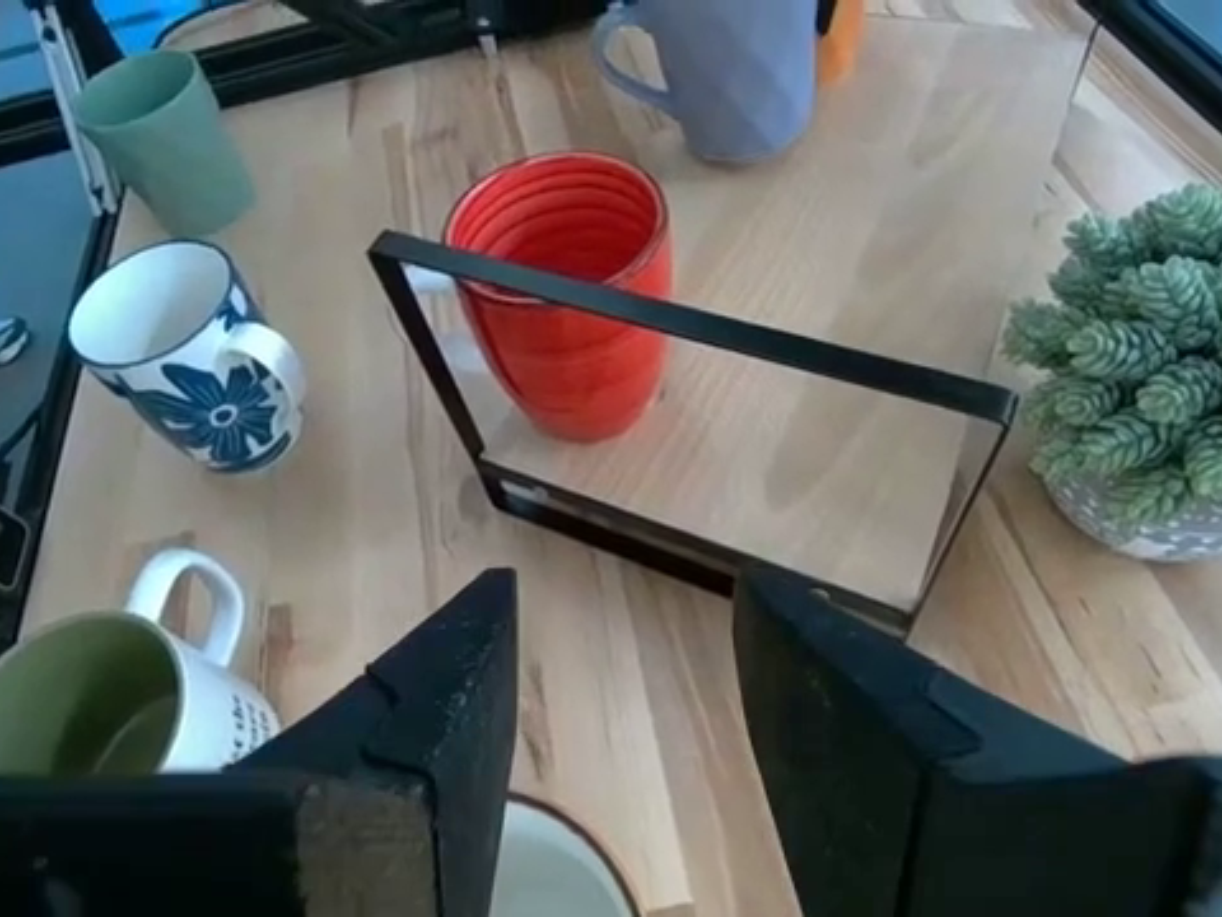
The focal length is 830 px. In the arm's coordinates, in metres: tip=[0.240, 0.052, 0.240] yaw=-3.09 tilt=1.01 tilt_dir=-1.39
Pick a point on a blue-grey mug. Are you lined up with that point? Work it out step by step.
Blue-grey mug: at (171, 334)
Where the gripper would land if it went straight down: (711, 901)
Gap right in the picture ≈ -0.236 m
Gap up in the picture ≈ 0.242 m
Picture right, in the arm's axes = (cos(yaw), sin(yaw)) = (cos(-3.09), sin(-3.09)) = (-0.999, -0.052)
Picture up, in the arm's axes = (-sin(yaw), cos(yaw)) = (0.052, -0.999)
Move = gap right · picture right + gap up · picture up = -0.236 · (-0.999, -0.052) + 0.242 · (0.052, -0.999) = (0.248, -0.229) m
New position = tip + move = (0.240, 0.052) + (0.248, -0.229) = (0.488, -0.177) m
Distance to move = √(0.248² + (-0.229)²) = 0.338 m
Lined up (within 0.02 m)? 0.338 ≥ 0.02, so no
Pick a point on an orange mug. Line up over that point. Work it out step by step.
Orange mug: at (563, 215)
Where the gripper would land if it went straight down: (711, 901)
Gap right in the picture ≈ -0.030 m
Gap up in the picture ≈ 0.236 m
Picture right, in the arm's axes = (cos(yaw), sin(yaw)) = (cos(-3.09), sin(-3.09)) = (-0.999, -0.052)
Picture up, in the arm's axes = (-sin(yaw), cos(yaw)) = (0.052, -0.999)
Move = gap right · picture right + gap up · picture up = -0.030 · (-0.999, -0.052) + 0.236 · (0.052, -0.999) = (0.042, -0.234) m
New position = tip + move = (0.240, 0.052) + (0.042, -0.234) = (0.282, -0.182) m
Distance to move = √(0.042² + (-0.234)²) = 0.238 m
Lined up before the move (within 0.02 m)? 0.238 ≥ 0.02, so no
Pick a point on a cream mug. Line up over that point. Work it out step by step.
Cream mug: at (105, 699)
Where the gripper would land if it went straight down: (711, 901)
Gap right in the picture ≈ -0.250 m
Gap up in the picture ≈ 0.077 m
Picture right, in the arm's axes = (cos(yaw), sin(yaw)) = (cos(-3.09), sin(-3.09)) = (-0.999, -0.052)
Picture up, in the arm's axes = (-sin(yaw), cos(yaw)) = (0.052, -0.999)
Move = gap right · picture right + gap up · picture up = -0.250 · (-0.999, -0.052) + 0.077 · (0.052, -0.999) = (0.254, -0.064) m
New position = tip + move = (0.240, 0.052) + (0.254, -0.064) = (0.494, -0.012) m
Distance to move = √(0.254² + (-0.064)²) = 0.262 m
Lined up before the move (within 0.02 m)? 0.262 ≥ 0.02, so no
